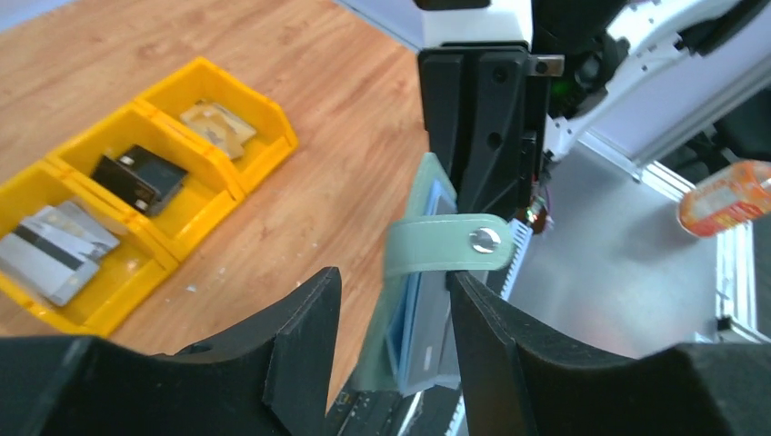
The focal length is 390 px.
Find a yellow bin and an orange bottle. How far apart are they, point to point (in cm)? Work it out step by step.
Yellow bin: at (199, 82), depth ≈ 57.4 cm
Orange bottle: at (729, 200), depth ≈ 70.1 cm
Difference in the image plane ≈ 90.9 cm
Depth difference = 70.1 - 57.4 = 12.7 cm
Total distance = √(difference in the image plane² + depth difference²) = √(90.9² + 12.7²) = 91.8 cm
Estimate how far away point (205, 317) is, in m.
0.47
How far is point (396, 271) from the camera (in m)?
0.15
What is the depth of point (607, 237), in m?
0.72
